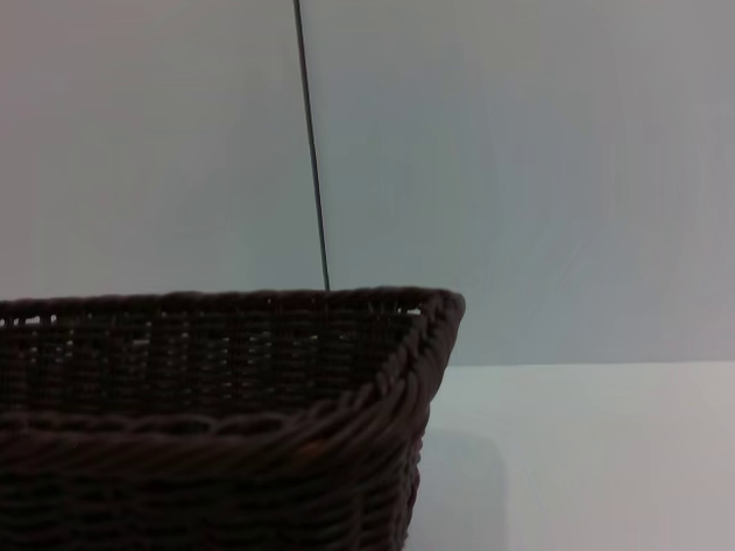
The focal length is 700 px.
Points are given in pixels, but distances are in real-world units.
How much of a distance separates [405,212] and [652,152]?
0.538 ft

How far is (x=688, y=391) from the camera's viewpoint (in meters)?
0.456

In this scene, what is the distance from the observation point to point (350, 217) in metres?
0.501

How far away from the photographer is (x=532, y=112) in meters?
0.458

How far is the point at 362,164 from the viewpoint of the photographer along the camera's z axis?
1.601 ft

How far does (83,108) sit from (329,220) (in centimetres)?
18.8

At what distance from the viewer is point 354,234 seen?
1.653 ft

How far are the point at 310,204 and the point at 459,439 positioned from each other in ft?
0.636

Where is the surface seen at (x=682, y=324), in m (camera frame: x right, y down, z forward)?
(0.213, 0.033, 0.480)

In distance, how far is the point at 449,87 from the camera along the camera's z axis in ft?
1.520

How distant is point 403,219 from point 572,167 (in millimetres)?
118

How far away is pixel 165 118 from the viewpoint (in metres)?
0.498

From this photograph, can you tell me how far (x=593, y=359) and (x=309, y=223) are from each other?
225 mm

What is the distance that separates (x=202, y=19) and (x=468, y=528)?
0.357 metres

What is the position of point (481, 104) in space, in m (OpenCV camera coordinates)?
(0.075, -0.112, 0.463)

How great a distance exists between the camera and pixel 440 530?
13.72 inches

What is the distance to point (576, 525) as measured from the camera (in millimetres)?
339

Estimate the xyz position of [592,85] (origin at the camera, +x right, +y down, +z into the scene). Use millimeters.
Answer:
(142, -120, 448)
